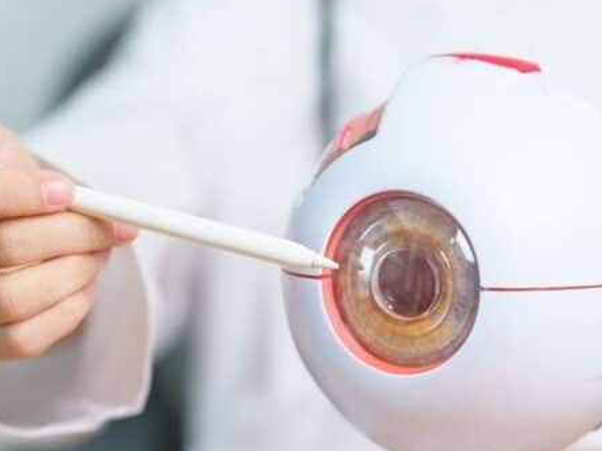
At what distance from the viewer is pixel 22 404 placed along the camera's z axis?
0.53 meters

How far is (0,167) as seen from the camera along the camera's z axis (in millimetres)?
406

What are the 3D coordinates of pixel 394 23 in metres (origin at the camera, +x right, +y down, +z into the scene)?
(0.06, -0.14, 0.94)

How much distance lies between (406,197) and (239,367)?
598 mm

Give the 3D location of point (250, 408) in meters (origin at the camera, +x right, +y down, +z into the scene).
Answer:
(-0.03, 0.12, 0.92)

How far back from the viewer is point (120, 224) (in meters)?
0.45

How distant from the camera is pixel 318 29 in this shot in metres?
0.95

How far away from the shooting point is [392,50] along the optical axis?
0.93 metres

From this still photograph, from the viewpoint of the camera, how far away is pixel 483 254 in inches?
13.8

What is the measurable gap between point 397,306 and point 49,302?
113 mm

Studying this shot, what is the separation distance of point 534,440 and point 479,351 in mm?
37

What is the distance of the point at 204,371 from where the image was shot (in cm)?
97

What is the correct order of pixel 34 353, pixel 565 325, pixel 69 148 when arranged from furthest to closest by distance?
1. pixel 69 148
2. pixel 34 353
3. pixel 565 325

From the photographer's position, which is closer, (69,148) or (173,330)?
(69,148)

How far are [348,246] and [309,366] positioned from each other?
0.13ft

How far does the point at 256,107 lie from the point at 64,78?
0.15 m

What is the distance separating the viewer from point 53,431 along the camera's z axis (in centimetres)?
53

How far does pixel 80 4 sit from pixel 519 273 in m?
0.78

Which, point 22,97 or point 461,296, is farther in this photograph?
point 22,97

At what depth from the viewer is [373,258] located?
0.37 metres

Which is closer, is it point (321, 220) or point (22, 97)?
point (321, 220)

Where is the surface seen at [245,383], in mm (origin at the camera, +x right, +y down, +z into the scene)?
(-37, 106, 942)

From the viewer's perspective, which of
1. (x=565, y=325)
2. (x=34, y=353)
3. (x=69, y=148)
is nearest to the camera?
(x=565, y=325)
